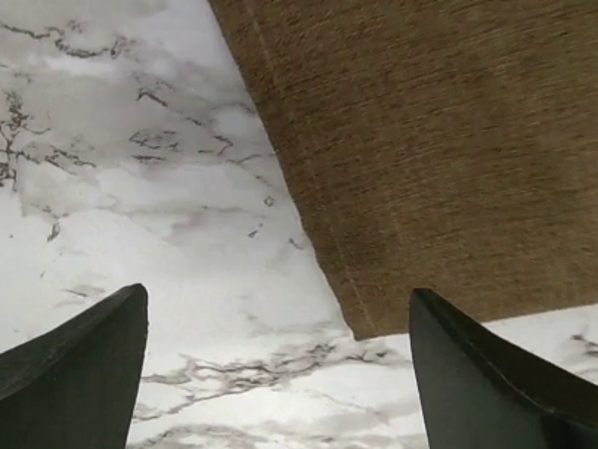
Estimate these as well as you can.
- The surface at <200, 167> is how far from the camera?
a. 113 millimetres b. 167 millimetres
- b.
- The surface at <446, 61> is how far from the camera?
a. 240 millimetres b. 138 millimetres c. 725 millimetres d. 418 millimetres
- b.
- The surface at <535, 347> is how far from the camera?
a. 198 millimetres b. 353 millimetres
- a.
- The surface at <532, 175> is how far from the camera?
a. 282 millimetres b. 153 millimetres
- b.
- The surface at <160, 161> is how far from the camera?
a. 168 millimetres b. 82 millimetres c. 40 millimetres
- a.
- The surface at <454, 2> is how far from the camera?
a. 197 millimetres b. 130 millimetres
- b.
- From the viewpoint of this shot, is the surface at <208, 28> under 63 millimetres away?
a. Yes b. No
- b.
